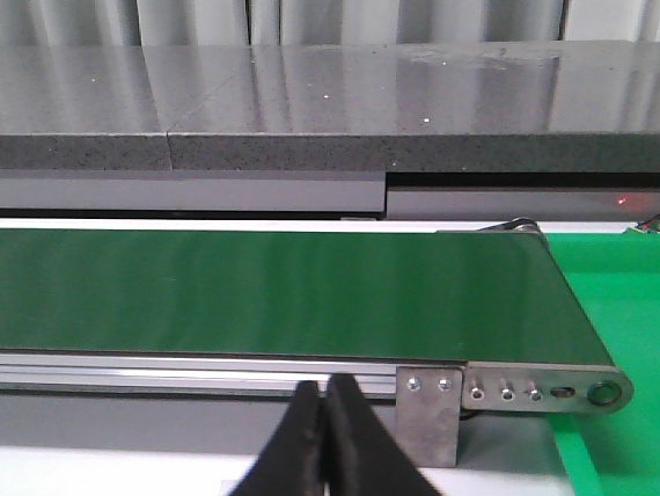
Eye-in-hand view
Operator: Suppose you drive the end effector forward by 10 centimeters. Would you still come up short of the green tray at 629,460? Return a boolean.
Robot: true
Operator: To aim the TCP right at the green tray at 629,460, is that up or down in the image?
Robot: down
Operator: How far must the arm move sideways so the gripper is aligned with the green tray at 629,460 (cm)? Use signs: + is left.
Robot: -16.4
